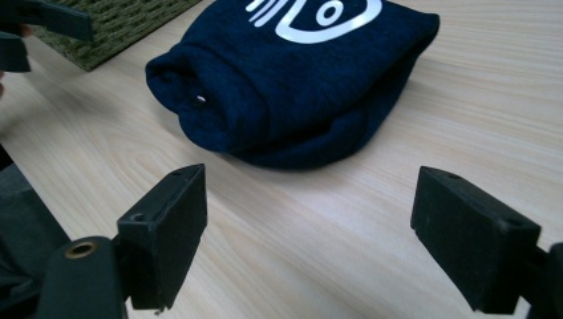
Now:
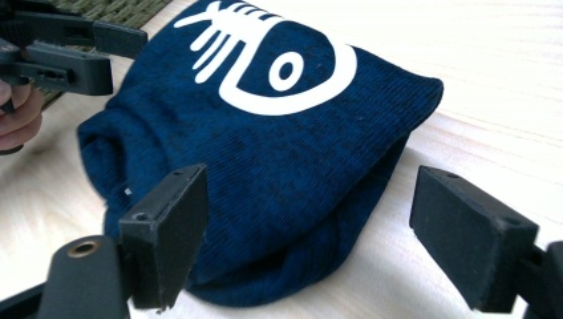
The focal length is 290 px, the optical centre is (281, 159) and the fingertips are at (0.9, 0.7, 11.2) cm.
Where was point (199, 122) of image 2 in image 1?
[259, 51]
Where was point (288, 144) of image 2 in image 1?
[333, 54]
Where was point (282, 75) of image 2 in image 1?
[326, 15]
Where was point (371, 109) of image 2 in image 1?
[393, 27]
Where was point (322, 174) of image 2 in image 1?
[360, 65]
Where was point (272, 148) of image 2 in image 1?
[320, 59]
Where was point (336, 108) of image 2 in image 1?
[369, 29]
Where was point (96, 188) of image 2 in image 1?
[164, 103]
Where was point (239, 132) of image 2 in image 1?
[293, 53]
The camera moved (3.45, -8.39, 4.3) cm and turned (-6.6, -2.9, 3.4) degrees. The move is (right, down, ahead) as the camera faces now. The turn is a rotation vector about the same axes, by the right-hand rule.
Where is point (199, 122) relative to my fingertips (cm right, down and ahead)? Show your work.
Same point in image 1: (259, 51)
Lens distortion: small
With the camera's turn undone = (259, 51) rotated by (6.6, 2.9, -3.4) degrees = (265, 13)
Parallax in y = 13 - 122 = -109 px
Pixels from centre = 13 - 159 = -146 px
Depth = (focal length × move down - pixels from centre × move ahead) / parallax = (290 × (-8.39) - (-146) × 4.3) / (-109) = (-2433.1 - (-627.8)) / (-109) = -1805.3 / (-109) = 16.6 cm
Right of the camera = (x - centre x) × depth / focal length = (199 - 281) × 16.6 / 290 = -4.7 cm
Down from the camera = (y - centre y) × depth / focal length = (122 - 159) × 16.6 / 290 = -2.1 cm
From the fingertips = (right, down, depth) - fingertips = (-4.7, -2.1, 16.6) - (0.9, 0.7, 11.2) = (-5.6, -2.8, 5.4) cm
Between the fingers? no
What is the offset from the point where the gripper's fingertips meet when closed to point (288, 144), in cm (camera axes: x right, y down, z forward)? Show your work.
Same point in image 1: (333, 54)
Lens distortion: small
With the camera's turn undone = (333, 54) rotated by (6.6, 2.9, -3.4) degrees = (344, 9)
Parallax in y = 9 - 144 = -135 px
Pixels from centre = 9 - 159 = -150 px
Depth = (focal length × move down - pixels from centre × move ahead) / parallax = (290 × (-8.39) - (-150) × 4.3) / (-135) = (-2433.1 - (-645)) / (-135) = -1788.1 / (-135) = 13.2 cm
Right of the camera = (x - centre x) × depth / focal length = (288 - 281) × 13.2 / 290 = 0.3 cm
Down from the camera = (y - centre y) × depth / focal length = (144 - 159) × 13.2 / 290 = -0.7 cm
From the fingertips = (right, down, depth) - fingertips = (0.3, -0.7, 13.2) - (0.9, 0.7, 11.2) = (-0.6, -1.4, 2.0) cm
Between the fingers? no
